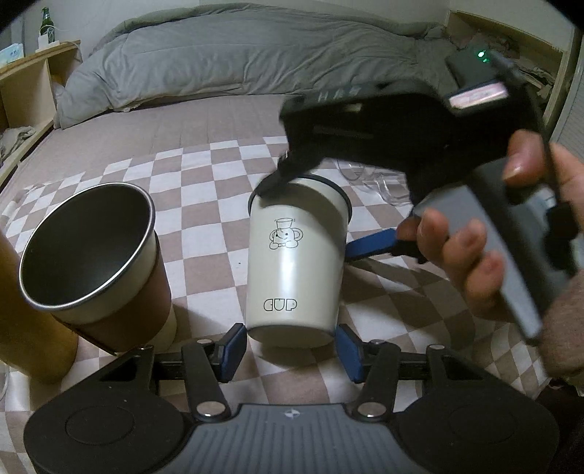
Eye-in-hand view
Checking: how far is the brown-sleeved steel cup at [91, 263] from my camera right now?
5.6 inches
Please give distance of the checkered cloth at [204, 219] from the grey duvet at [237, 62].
30.4 inches
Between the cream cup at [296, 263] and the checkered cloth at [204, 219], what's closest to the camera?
the cream cup
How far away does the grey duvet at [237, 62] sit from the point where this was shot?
27.8 inches
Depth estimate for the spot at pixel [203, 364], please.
3.4 inches
